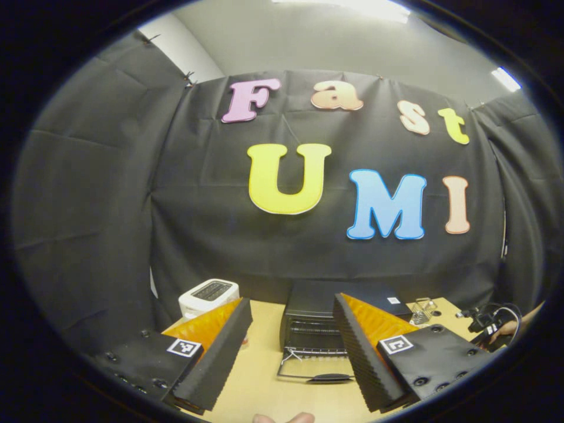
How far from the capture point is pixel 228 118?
0.835 m

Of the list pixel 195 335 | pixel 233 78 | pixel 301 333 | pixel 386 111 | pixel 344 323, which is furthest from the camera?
pixel 233 78

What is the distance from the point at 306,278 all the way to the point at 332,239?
22.2cm

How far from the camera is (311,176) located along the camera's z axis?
74.8 cm

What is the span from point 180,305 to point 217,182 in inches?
23.51

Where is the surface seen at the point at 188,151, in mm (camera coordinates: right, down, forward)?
(-477, -349, 825)

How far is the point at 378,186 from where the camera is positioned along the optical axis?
27.80 inches

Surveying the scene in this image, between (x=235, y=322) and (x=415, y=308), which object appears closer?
(x=235, y=322)

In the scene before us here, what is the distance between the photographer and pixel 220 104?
844 millimetres

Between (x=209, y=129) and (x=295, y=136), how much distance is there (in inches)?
17.70

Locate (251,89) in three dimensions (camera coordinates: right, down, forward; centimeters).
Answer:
(-17.3, -76.8, 82.5)

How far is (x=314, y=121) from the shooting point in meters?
0.770

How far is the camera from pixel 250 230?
0.783m

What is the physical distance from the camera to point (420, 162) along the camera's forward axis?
26.55 inches

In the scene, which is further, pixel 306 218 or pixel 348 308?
pixel 306 218

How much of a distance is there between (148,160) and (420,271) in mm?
1426

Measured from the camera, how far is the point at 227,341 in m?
0.082

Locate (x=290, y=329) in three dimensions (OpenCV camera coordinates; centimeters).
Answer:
(2.1, 36.4, 41.8)

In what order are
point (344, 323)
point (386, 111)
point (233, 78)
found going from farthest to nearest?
point (233, 78), point (386, 111), point (344, 323)

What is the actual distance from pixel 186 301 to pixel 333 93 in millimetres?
1161

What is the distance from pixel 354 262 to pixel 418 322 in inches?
16.49

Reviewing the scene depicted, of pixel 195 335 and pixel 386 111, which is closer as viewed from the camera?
pixel 195 335

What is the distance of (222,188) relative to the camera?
0.802m
